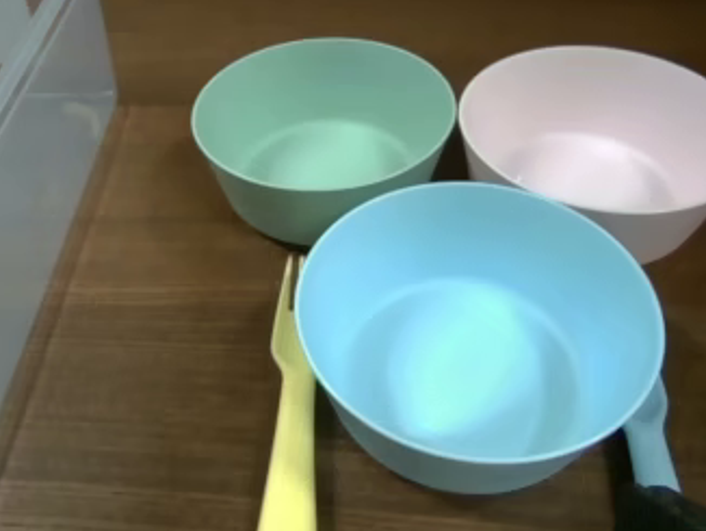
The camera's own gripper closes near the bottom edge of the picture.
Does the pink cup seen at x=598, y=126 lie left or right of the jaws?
right

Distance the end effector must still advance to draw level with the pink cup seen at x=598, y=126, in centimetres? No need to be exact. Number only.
28

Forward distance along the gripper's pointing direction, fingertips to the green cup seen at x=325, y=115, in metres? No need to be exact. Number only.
0.31

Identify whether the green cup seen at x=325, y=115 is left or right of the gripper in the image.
right

